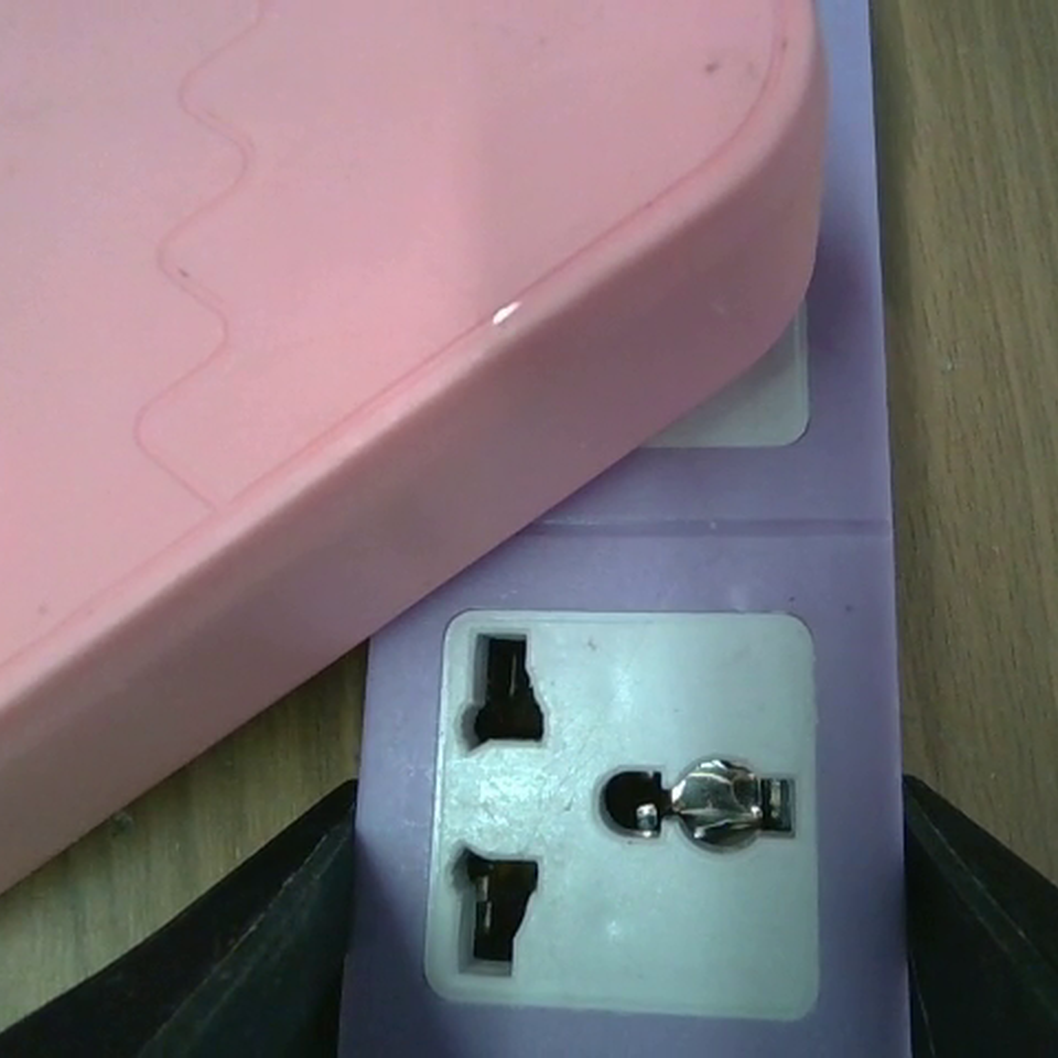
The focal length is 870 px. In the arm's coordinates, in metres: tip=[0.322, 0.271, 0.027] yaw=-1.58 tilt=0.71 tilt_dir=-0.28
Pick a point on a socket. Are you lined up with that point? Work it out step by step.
Socket: pixel (644, 924)
Where the gripper would land if it went straight down: (629, 828)
Offset right in the picture ≈ -0.003 m
Offset up in the picture ≈ -0.006 m
Picture right, in the arm's axes = (cos(yaw), sin(yaw)) = (cos(-1.58), sin(-1.58)) = (-0.009, -1.000)
Picture up, in the arm's axes = (-sin(yaw), cos(yaw)) = (1.000, -0.009)
Move = offset right * picture right + offset up * picture up = -0.003 * (-0.009, -1.000) + (-0.006) * (1.000, -0.009) = (-0.006, 0.003) m
New position = tip + move = (0.322, 0.271) + (-0.006, 0.003) = (0.316, 0.274) m
Length of the move = sqrt((-0.006)^2 + 0.003^2) = 0.007 m
Lined up (within 0.02 m)? 0.007 < 0.02, so yes
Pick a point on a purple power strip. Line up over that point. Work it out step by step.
Purple power strip: pixel (693, 530)
Where the gripper would land if it went straight down: (629, 828)
Offset right in the picture ≈ 0.003 m
Offset up in the picture ≈ 0.030 m
Picture right, in the arm's axes = (cos(yaw), sin(yaw)) = (cos(-1.58), sin(-1.58)) = (-0.009, -1.000)
Picture up, in the arm's axes = (-sin(yaw), cos(yaw)) = (1.000, -0.009)
Move = offset right * picture right + offset up * picture up = 0.003 * (-0.009, -1.000) + 0.030 * (1.000, -0.009) = (0.030, -0.003) m
New position = tip + move = (0.322, 0.271) + (0.030, -0.003) = (0.352, 0.268) m
Length of the move = sqrt(0.030^2 + (-0.003)^2) = 0.030 m
Lined up before the move (within 0.02 m)? 0.030 >= 0.02, so no
